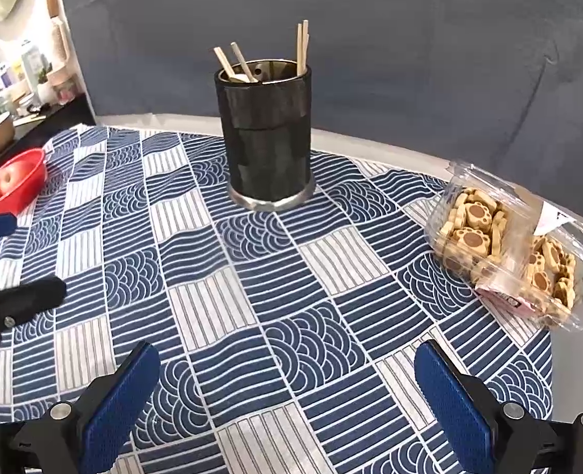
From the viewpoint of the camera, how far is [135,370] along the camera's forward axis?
0.284 feet

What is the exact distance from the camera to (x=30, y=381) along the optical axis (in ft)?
0.73

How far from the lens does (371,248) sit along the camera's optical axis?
0.34 metres

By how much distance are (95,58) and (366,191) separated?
67.1 centimetres

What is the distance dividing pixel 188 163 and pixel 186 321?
27.3 cm

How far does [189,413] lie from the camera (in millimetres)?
222

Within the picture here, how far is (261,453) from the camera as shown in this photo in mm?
200

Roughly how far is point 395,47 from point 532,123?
22.3 centimetres

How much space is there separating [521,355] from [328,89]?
436 mm

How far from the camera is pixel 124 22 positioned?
461mm

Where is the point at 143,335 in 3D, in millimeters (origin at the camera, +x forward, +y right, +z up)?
(271, -142, -93)

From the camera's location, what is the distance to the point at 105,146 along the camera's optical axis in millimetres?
525

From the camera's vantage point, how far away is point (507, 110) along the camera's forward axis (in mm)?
347

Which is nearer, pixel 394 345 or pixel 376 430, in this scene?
pixel 376 430

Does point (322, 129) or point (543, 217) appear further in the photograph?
point (322, 129)

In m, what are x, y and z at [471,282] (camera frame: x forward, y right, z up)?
(0.300, 0.194, -0.046)

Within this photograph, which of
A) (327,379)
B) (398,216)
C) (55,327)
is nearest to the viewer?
(327,379)
